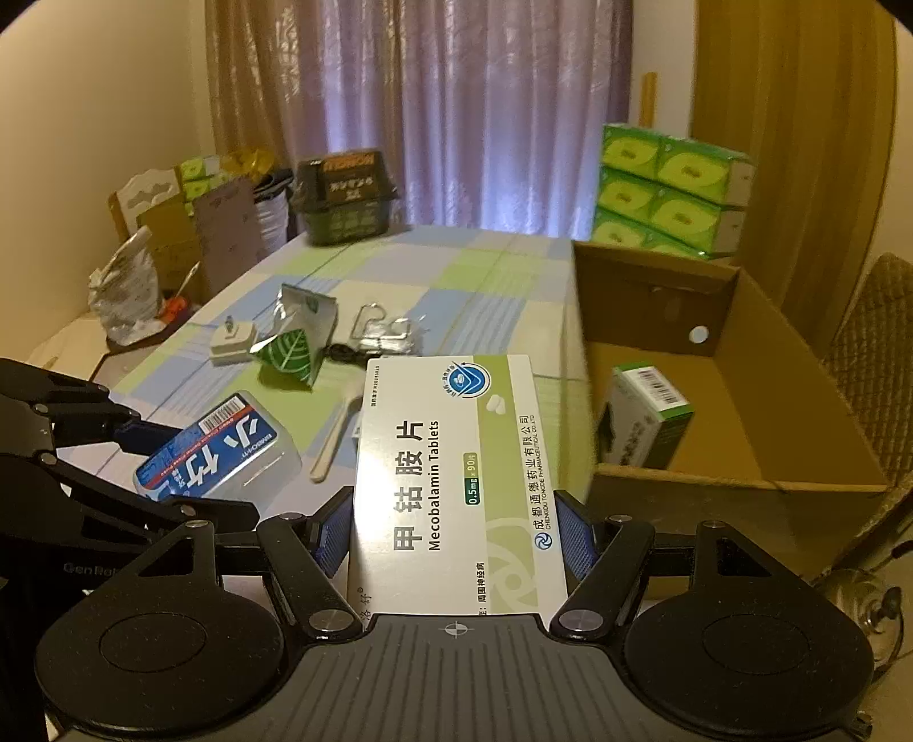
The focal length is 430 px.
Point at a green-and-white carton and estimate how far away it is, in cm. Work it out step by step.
Pixel: (455, 500)
Opposite edges: (355, 487), (551, 490)
Size in pixels = sqrt((551 - 355)^2 + (490 - 487)^2) = 196 px
Real size ≈ 6.2 cm
Depth = focal length * real size / size in pixels = 430 * 6.2 / 196 = 13.6 cm
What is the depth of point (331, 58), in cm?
124.3
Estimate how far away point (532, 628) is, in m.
0.056
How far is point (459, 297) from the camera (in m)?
0.600
